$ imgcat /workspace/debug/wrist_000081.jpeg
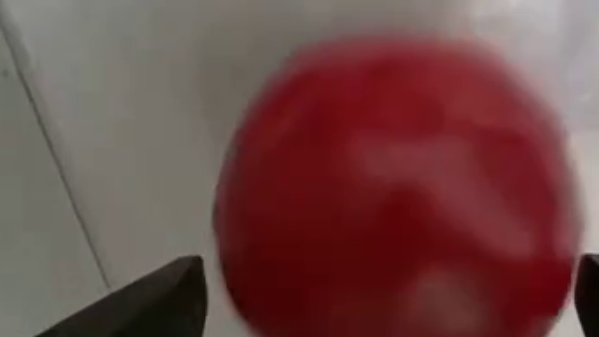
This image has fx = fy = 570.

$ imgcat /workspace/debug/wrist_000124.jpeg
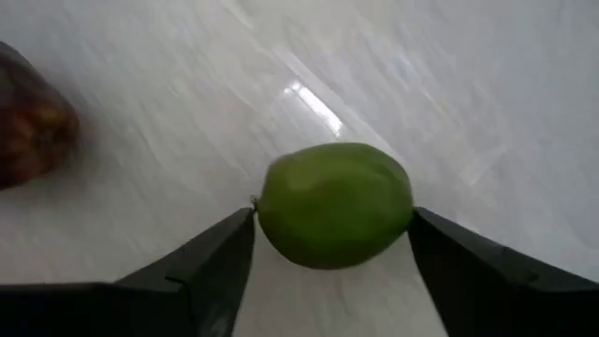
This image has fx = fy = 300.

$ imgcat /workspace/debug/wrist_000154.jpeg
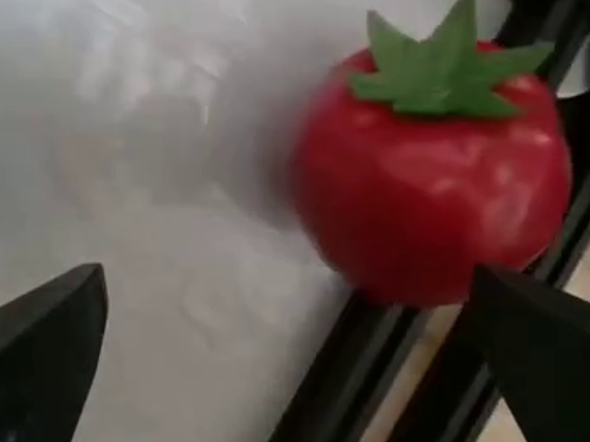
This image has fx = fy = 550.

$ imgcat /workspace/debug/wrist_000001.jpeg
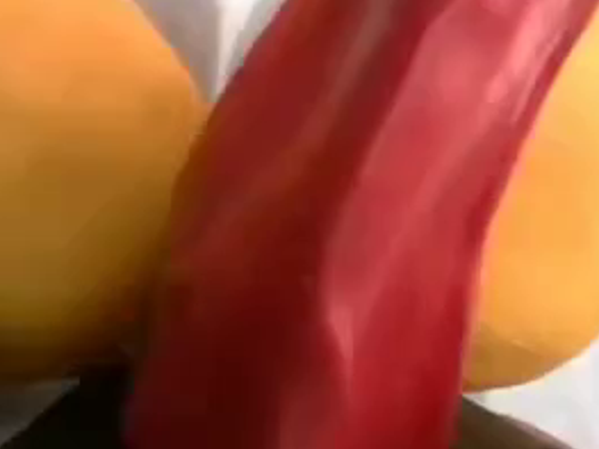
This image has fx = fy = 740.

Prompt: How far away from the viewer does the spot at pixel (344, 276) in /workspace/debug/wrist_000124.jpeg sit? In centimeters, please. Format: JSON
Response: {"estimate_cm": 12.9}

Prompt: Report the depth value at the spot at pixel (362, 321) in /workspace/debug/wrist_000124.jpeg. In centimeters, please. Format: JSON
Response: {"estimate_cm": 12.8}

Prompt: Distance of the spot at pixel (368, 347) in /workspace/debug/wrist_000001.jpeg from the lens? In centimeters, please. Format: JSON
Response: {"estimate_cm": 6.8}

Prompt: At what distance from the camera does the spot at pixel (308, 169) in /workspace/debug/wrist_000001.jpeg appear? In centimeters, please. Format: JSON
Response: {"estimate_cm": 6.8}

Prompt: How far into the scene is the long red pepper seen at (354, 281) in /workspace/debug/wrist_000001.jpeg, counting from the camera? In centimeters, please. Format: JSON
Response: {"estimate_cm": 6.6}

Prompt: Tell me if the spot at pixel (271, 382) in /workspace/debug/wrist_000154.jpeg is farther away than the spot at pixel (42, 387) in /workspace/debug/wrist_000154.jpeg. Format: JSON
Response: {"estimate": true}

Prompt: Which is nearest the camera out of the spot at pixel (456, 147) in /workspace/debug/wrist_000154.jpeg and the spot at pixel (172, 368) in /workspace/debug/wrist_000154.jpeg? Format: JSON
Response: {"estimate": "spot at pixel (456, 147) in /workspace/debug/wrist_000154.jpeg"}

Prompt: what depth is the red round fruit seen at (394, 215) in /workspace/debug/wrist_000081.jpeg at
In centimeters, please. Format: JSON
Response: {"estimate_cm": 9.1}

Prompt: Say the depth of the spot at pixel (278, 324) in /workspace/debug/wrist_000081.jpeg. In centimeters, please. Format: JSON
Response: {"estimate_cm": 9.8}

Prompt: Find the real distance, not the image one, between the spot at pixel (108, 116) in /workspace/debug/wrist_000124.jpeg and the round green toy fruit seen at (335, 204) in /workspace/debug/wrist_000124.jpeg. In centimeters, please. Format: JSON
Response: {"estimate_cm": 11.4}

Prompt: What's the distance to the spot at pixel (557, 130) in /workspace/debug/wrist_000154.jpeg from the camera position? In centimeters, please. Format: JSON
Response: {"estimate_cm": 13.2}

